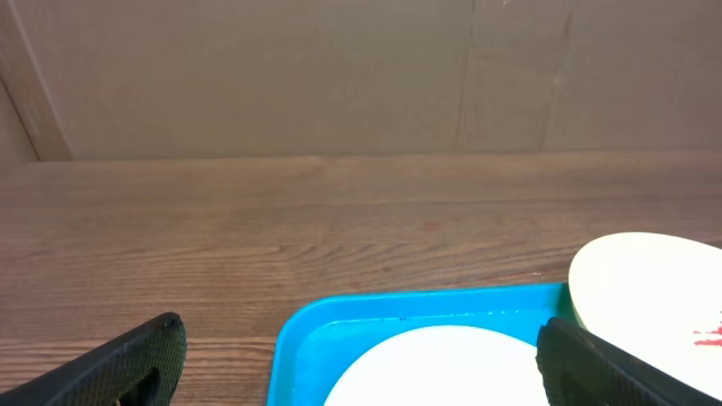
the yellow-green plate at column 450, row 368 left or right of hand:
right
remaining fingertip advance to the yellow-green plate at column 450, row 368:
0.109m
